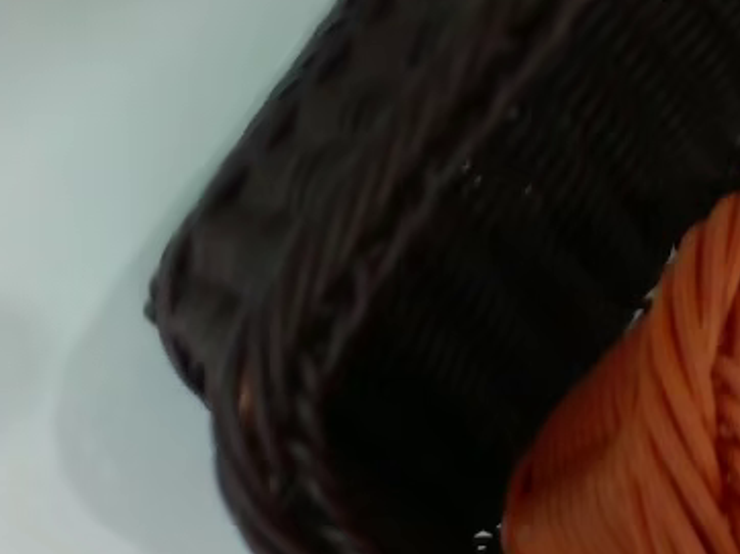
Find the distance between pixel <213, 270> and the camera.
Roughly 24.9 cm.
Which has more distance from the camera: pixel <691, 162> or pixel <88, 497>?
Pixel <691, 162>.
Pixel <510, 303> is further than pixel <366, 52> by how much?
Roughly 9.6 cm.
Distance of pixel <510, 342> from the lens?
Roughly 34.8 cm.
